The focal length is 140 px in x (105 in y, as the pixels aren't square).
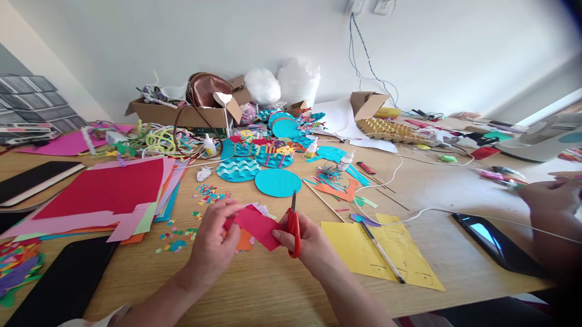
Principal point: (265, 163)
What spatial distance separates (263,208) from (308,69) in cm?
94.9

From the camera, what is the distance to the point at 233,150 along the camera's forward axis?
1.693 feet

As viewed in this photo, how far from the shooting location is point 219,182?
1.386 ft

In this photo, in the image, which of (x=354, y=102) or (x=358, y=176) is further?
(x=354, y=102)

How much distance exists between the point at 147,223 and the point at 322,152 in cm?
62.2

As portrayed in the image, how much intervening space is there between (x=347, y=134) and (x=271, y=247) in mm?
801

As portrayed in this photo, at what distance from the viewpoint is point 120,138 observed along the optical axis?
19.31 inches

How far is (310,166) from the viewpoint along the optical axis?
1.713 feet

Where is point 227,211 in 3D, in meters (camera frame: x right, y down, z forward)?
(-0.053, 0.089, 0.198)

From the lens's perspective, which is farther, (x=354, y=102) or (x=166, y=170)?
(x=354, y=102)

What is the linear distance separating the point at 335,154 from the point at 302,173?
0.754 feet

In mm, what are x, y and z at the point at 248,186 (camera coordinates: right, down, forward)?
(-49, 92, 416)

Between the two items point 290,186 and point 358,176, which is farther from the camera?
point 358,176

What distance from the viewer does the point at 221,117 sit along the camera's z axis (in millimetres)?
531

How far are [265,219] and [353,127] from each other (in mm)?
900

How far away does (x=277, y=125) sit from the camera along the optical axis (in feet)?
2.279

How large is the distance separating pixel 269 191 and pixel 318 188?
15.1 centimetres

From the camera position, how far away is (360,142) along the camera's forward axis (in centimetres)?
72.7

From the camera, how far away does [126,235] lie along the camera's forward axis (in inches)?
10.91

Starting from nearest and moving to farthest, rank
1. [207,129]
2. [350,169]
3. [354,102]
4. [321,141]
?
[350,169] < [207,129] < [321,141] < [354,102]

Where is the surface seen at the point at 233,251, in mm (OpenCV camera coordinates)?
(-43, 157, 190)

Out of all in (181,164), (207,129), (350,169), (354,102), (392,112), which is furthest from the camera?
(392,112)

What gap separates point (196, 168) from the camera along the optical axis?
462 mm
